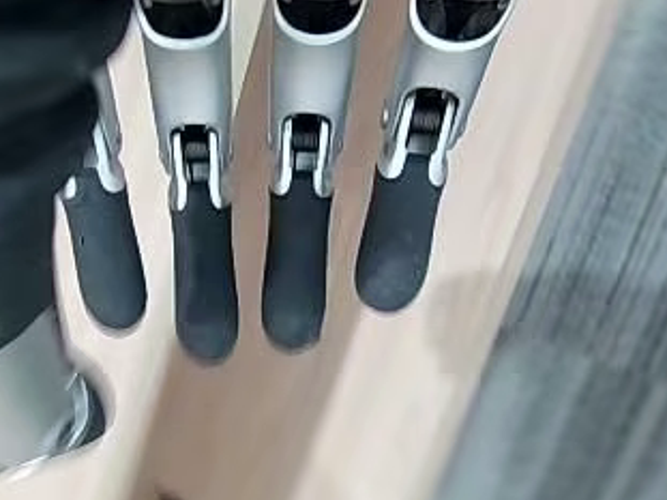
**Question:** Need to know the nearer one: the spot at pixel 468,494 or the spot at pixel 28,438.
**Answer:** the spot at pixel 28,438

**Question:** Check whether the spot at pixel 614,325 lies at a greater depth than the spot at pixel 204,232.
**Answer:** Yes.

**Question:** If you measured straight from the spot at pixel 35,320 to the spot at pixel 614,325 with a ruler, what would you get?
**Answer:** ~63.2 centimeters

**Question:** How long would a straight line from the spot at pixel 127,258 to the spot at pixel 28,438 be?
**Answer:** My estimate is 7.0 centimeters.

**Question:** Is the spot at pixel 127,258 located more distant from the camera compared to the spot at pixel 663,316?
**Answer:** No.

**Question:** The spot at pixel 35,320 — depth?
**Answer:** About 6.0 centimeters from the camera.

